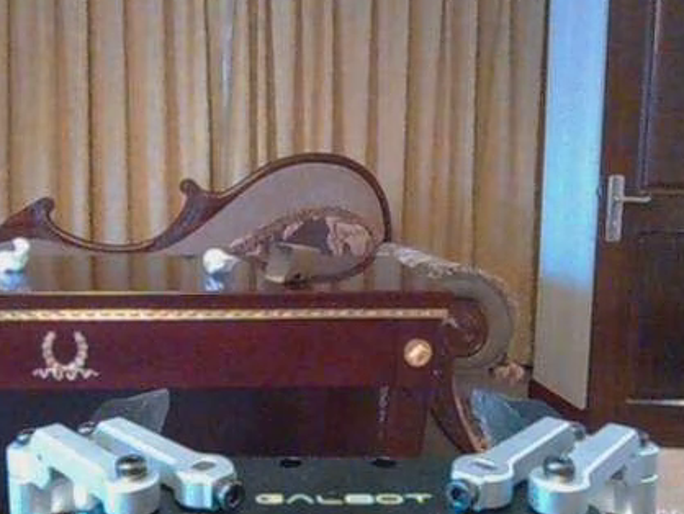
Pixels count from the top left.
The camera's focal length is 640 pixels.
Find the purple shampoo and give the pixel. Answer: No purple shampoo in view, so I can't say.
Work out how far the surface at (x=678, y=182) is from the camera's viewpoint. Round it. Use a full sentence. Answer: The z-distance from the camera to the surface at (x=678, y=182) is 8 feet.
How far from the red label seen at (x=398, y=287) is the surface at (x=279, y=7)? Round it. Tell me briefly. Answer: There isn't a red label in this view.
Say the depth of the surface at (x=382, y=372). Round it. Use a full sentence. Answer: Along the camera's viewing axis, the surface at (x=382, y=372) is 3 feet out.
